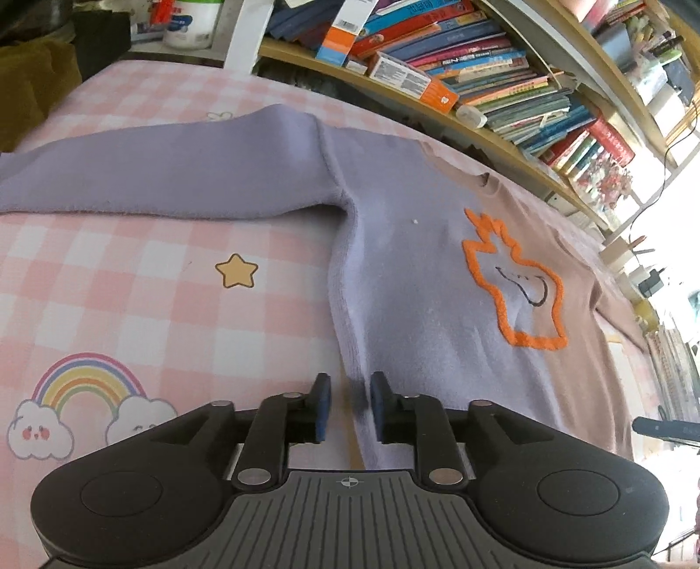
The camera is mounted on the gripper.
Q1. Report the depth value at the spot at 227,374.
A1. 6.0 in

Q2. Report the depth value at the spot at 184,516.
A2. 1.7 in

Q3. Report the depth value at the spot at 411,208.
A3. 11.4 in

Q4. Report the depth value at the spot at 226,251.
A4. 7.5 in

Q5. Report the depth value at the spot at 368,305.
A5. 7.9 in

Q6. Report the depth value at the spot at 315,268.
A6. 8.3 in

